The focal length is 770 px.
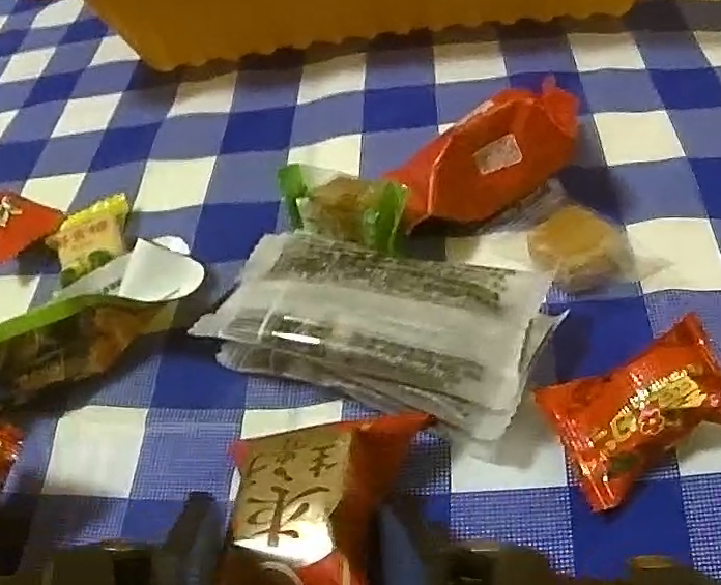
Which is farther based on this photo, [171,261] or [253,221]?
[253,221]

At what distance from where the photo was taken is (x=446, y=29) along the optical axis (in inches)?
12.49

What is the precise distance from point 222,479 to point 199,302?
0.06m

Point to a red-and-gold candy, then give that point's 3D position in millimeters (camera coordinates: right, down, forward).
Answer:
[300,543], at (-11, 48, 142)

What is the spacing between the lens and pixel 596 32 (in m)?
0.30

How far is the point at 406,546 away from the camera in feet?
0.35

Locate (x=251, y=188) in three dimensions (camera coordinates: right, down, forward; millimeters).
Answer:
(-38, -37, 270)

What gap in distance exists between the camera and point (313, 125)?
288mm

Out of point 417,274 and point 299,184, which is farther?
point 299,184

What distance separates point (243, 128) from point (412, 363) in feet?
0.49

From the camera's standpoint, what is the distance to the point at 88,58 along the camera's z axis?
0.36 meters

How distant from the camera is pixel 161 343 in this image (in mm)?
226

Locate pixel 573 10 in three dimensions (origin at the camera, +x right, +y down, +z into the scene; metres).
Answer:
(0.091, -0.119, 0.304)

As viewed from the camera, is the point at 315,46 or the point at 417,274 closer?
the point at 417,274

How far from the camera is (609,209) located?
23.2 cm

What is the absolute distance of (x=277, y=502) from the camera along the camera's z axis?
0.493ft

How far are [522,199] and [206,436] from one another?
0.383 feet

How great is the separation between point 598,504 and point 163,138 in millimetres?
219
